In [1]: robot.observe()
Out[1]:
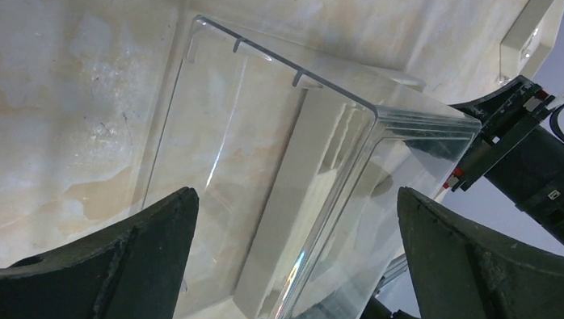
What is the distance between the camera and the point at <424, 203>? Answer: It's 11.9 centimeters away.
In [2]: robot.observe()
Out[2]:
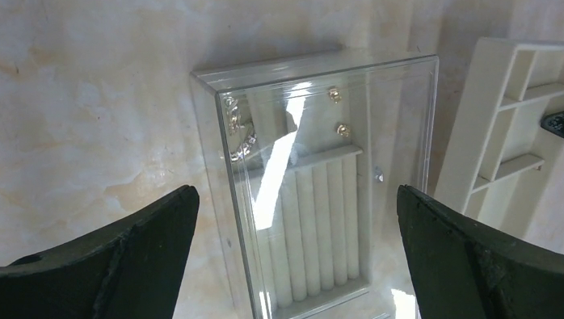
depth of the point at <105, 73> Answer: Estimated at 23.8 centimeters.
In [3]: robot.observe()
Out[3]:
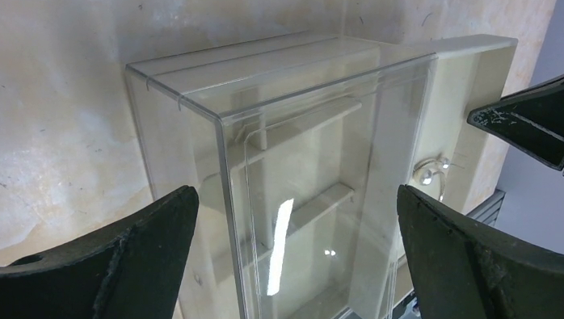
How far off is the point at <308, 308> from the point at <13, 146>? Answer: Around 25.4 centimeters, point to point.
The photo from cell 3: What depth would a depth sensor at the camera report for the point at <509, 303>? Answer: The depth is 7.0 centimeters.
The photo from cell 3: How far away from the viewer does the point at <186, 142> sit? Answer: Somewhere near 15.7 centimeters.
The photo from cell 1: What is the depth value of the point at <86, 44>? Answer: I'd say 13.5 centimeters.
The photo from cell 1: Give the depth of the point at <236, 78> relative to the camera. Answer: Depth: 19.5 centimeters.
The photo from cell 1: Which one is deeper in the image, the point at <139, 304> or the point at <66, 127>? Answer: That would be the point at <66, 127>.
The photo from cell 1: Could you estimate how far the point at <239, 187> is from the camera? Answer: Looks like 25.0 centimeters.
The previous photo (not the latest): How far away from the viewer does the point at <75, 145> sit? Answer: Around 24.6 centimeters.
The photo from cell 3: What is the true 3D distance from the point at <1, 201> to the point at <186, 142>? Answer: approx 10.2 centimeters
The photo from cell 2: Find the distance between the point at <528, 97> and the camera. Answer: The camera is 27.3 centimeters from the point at <528, 97>.
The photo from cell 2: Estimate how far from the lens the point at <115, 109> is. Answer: It's about 24.7 centimeters away.
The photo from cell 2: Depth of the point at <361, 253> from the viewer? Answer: Roughly 37.7 centimeters from the viewpoint.
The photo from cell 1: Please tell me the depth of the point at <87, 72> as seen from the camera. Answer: Looks like 14.1 centimeters.
